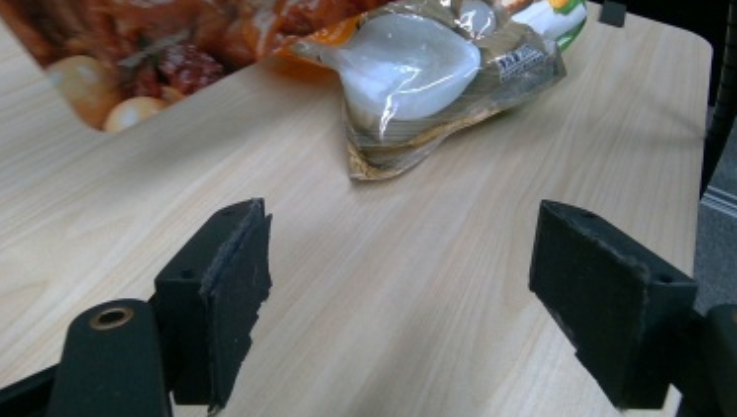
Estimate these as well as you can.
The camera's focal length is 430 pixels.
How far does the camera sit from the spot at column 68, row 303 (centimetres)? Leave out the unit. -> 16.9
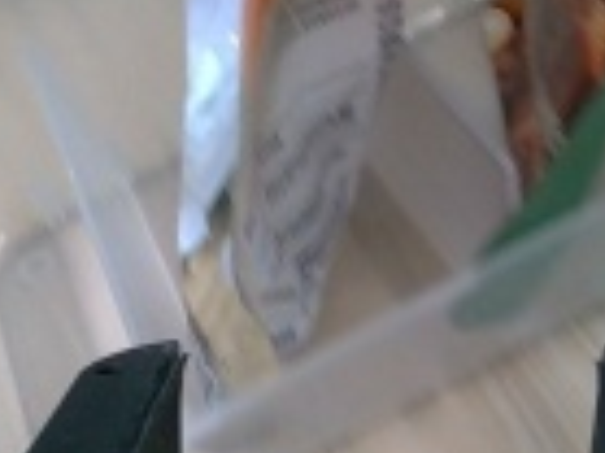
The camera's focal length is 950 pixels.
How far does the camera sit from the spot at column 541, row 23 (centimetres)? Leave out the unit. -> 23.5
